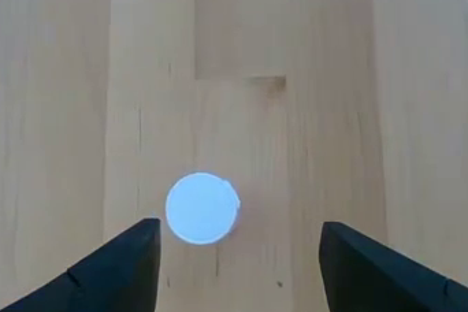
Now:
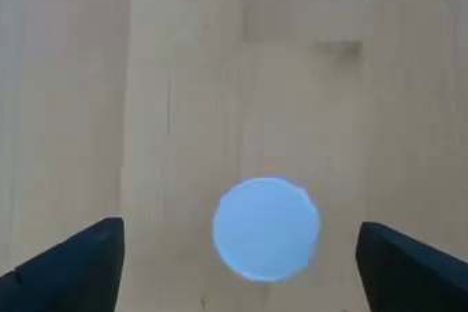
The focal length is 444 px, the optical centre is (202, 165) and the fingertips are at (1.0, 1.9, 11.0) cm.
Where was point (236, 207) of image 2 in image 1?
[191, 204]
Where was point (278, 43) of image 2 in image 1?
[223, 78]
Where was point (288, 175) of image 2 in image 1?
[232, 182]
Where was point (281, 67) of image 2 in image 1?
[226, 97]
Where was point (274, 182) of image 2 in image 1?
[221, 186]
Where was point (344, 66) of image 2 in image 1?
[273, 94]
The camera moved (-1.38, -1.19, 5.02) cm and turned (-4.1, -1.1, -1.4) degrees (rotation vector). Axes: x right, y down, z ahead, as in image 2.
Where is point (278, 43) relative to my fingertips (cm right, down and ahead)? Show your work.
Same point in image 1: (223, 78)
Lens distortion: small
Corrected for the turn = (223, 78) rotated by (4.1, 1.1, 1.4) degrees = (235, 45)
Parallax in x = 235 - 278 = -43 px
Pixels from centre = 235 - 202 = 33 px
Depth = (focal length · move right - pixels from centre · move ahead) / parallax = (444 · (-1.38) - 33 · 5.02) / (-43) = (-612.72 - 165.66) / (-43) = -778.38 / (-43) = 18.1 cm
Right of the camera = (x - centre x) · depth / focal length = (278 - 202) · 18.1 / 444 = 3.1 cm
Down from the camera = (y - centre y) · depth / focal length = (43 - 165) · 18.1 / 444 = -5.0 cm
Offset = (right, down, depth) - fingertips = (3.1, -5.0, 18.1) - (1.0, 1.9, 11.0) = (2.1, -6.9, 7.1) cm
Would closing now pinch that exact spot? no
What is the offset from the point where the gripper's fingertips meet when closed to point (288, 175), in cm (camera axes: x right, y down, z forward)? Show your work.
Same point in image 1: (232, 182)
Lens distortion: small
Corrected for the turn = (232, 182) rotated by (4.1, 1.1, 1.4) degrees = (241, 151)
Parallax in x = 241 - 288 = -47 px
Pixels from centre = 241 - 202 = 39 px
Depth = (focal length · move right - pixels from centre · move ahead) / parallax = (444 · (-1.38) - 39 · 5.02) / (-47) = (-612.72 - 195.78) / (-47) = -808.5 / (-47) = 17.2 cm
Right of the camera = (x - centre x) · depth / focal length = (288 - 202) · 17.2 / 444 = 3.3 cm
Down from the camera = (y - centre y) · depth / focal length = (175 - 165) · 17.2 / 444 = 0.4 cm
Offset = (right, down, depth) - fingertips = (3.3, 0.4, 17.2) - (1.0, 1.9, 11.0) = (2.3, -1.5, 6.2) cm
Would closing now pinch that exact spot? no
